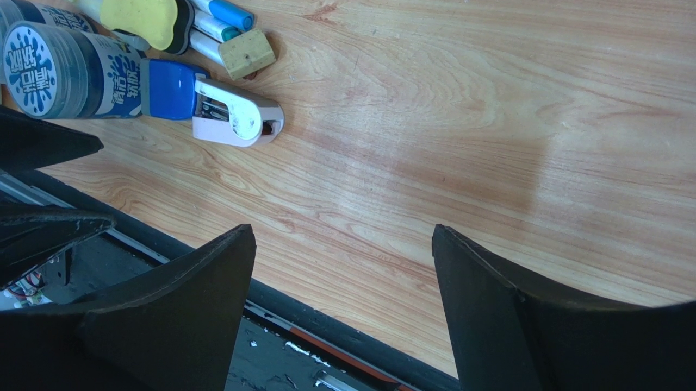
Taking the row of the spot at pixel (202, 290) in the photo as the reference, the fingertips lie above it.
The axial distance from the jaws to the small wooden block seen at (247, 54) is 13.0 centimeters.
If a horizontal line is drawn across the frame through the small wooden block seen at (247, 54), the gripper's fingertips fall below it.
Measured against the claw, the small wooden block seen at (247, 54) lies left.
